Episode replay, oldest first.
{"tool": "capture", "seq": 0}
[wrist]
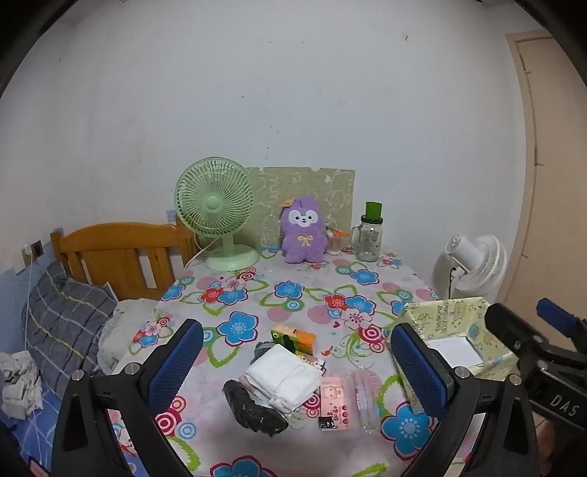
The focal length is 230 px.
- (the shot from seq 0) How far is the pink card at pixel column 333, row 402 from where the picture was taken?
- It's roughly 10.4 inches from the lens.
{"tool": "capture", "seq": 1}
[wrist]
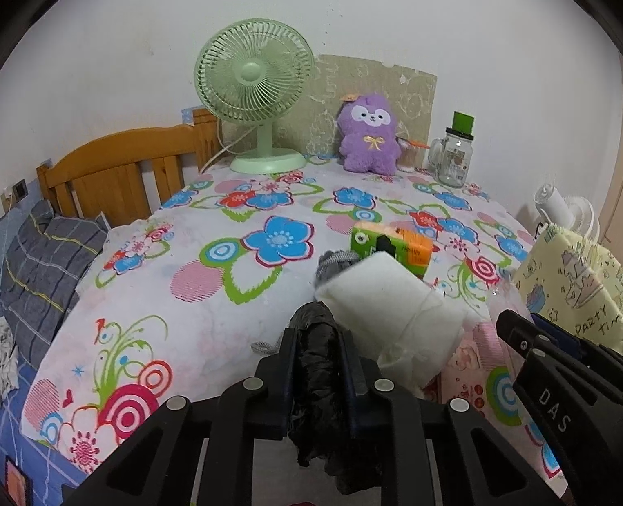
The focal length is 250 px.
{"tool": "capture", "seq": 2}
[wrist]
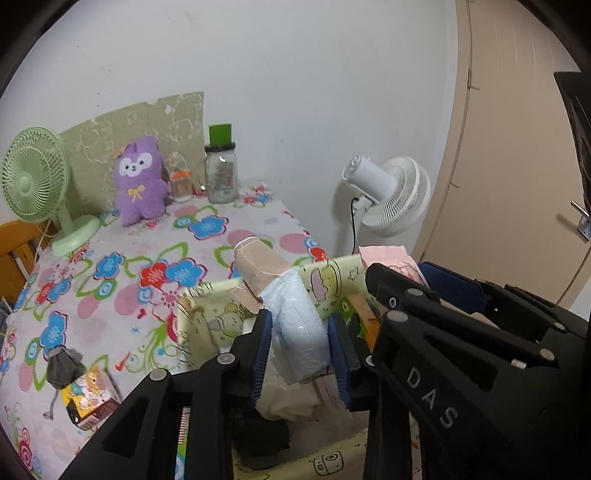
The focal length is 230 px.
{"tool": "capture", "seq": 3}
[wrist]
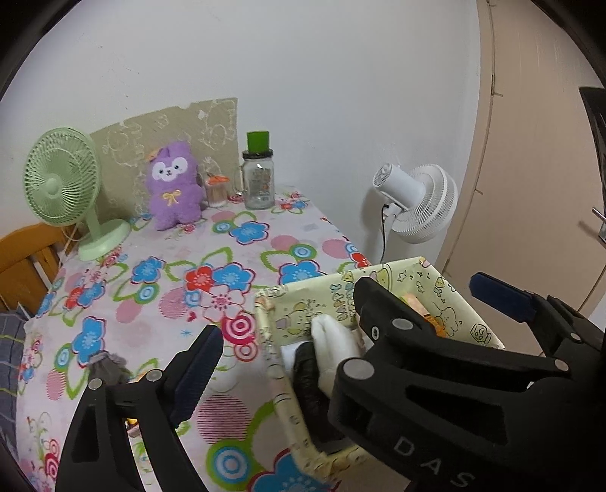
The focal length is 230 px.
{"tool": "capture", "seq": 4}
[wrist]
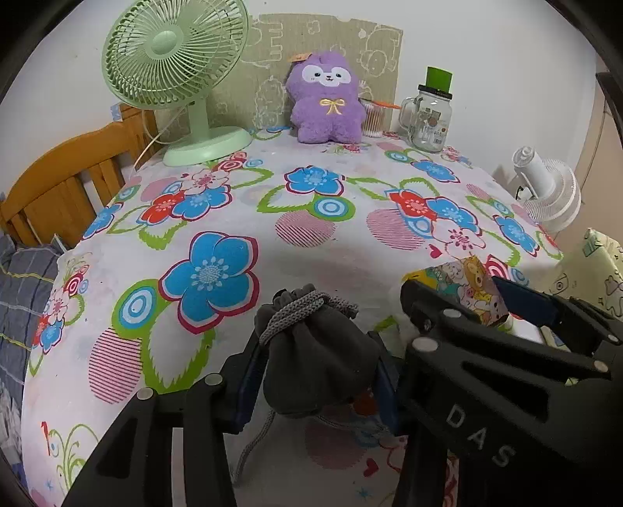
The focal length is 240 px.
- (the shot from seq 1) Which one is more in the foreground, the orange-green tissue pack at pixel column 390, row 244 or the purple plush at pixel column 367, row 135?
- The closer one is the orange-green tissue pack.
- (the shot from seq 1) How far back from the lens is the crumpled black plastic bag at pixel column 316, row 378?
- The depth is 3.5 inches.
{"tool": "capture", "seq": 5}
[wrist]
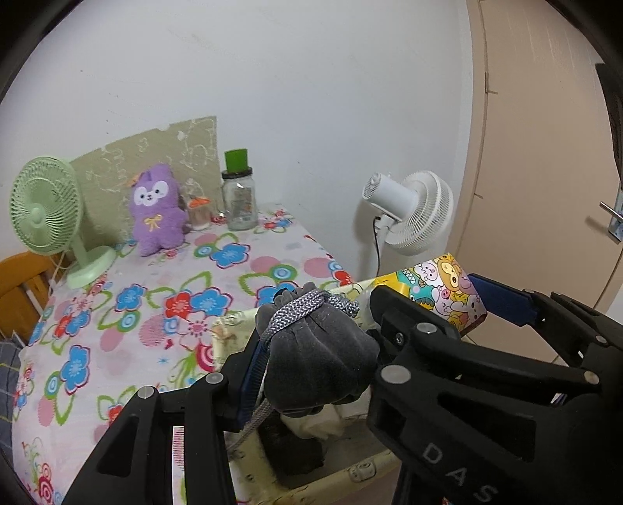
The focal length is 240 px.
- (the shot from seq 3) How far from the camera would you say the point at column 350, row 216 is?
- Somewhere near 34.1 inches.
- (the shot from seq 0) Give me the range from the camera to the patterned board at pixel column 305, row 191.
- Looks like 29.9 inches.
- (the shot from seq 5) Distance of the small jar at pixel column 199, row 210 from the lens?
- Approximately 20.8 inches.
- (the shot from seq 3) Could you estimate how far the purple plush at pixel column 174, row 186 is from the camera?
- The depth is 17.8 inches.
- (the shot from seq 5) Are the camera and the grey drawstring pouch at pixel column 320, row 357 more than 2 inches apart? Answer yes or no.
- Yes.
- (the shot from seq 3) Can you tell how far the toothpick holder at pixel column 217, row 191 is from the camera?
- About 21.4 inches.
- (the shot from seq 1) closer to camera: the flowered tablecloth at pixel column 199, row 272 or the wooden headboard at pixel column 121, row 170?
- The flowered tablecloth is in front.
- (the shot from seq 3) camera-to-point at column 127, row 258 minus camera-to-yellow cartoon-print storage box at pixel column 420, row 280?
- Just about 5.4 inches.
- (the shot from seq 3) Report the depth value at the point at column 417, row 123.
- Depth: 27.8 inches.
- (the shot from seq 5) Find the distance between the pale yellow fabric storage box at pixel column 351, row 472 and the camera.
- It's about 3.8 inches away.
